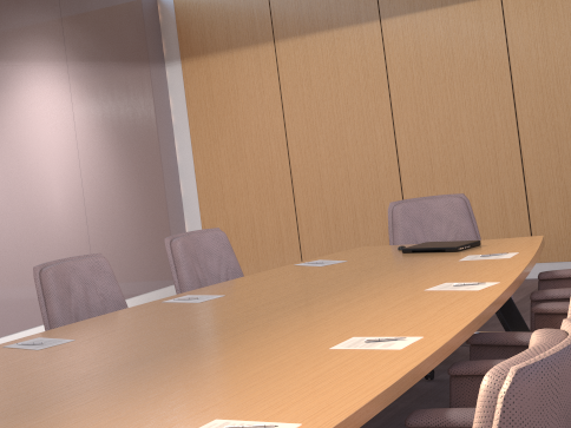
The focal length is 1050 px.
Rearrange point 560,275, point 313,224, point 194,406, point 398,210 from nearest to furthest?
point 194,406 → point 560,275 → point 398,210 → point 313,224

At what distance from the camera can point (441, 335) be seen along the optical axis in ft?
10.4

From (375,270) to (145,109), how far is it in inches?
227

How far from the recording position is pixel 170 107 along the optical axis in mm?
10545

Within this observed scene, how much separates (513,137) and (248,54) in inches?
105

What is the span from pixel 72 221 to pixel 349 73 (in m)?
2.84

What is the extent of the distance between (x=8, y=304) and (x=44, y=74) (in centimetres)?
202

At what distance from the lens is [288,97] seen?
9.90 metres

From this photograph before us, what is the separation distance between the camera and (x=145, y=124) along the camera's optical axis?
33.3 feet

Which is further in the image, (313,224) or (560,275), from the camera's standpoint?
(313,224)

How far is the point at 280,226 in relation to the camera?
10108mm

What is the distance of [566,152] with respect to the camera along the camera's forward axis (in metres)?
8.78

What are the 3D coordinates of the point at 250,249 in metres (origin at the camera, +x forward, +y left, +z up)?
(10.29, 0.35, -0.34)

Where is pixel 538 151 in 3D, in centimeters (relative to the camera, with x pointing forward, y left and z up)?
(889, -208, 52)

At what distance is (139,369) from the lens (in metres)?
3.15

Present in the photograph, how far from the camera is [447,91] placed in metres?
9.18

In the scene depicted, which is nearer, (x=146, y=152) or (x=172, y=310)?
(x=172, y=310)

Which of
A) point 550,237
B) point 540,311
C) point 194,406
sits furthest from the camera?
point 550,237

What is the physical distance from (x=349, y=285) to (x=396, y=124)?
5166 millimetres

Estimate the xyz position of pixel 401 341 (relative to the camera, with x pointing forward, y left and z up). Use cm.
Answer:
(315, -34, -37)

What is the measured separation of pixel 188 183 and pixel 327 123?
168 cm

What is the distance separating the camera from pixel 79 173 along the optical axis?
30.2 ft

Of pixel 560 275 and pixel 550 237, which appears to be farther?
pixel 550 237
